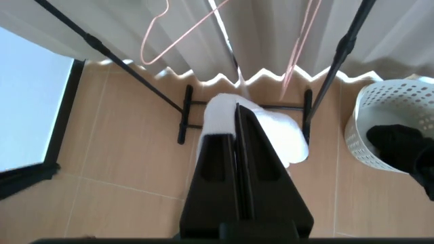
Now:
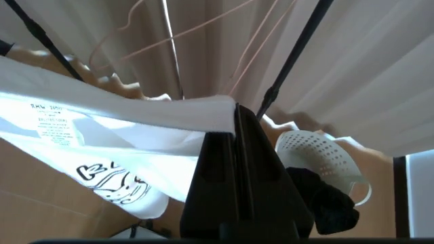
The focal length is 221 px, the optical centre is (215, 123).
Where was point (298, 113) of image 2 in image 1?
[378, 59]
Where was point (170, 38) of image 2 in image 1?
[213, 11]
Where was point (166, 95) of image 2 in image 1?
[221, 74]
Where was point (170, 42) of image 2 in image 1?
[214, 16]
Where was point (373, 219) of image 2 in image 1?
out of view
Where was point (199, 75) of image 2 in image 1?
[251, 44]
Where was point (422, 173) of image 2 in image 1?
out of view
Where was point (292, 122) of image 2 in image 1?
[372, 72]
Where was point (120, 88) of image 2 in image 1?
[175, 79]
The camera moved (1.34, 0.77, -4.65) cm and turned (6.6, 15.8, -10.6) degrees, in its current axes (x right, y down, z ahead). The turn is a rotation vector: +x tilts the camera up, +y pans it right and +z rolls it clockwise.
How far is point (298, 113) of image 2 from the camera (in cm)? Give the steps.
Same point in image 1: (378, 59)
Lens distortion: small
Corrected for the turn = (378, 59) rotated by (-6.6, -15.8, 10.6) degrees = (301, 114)
Parallax in x = 301 - 298 = 3 px, too small to triangulate
Depth ≈ 125.6 cm
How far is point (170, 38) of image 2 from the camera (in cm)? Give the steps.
Same point in image 1: (213, 11)
Lens distortion: small
Corrected for the turn = (213, 11) rotated by (-6.6, -15.8, 10.6) degrees = (171, 35)
Parallax in y = 35 - 38 = -3 px, too small to triangulate
Depth ≈ 88.1 cm
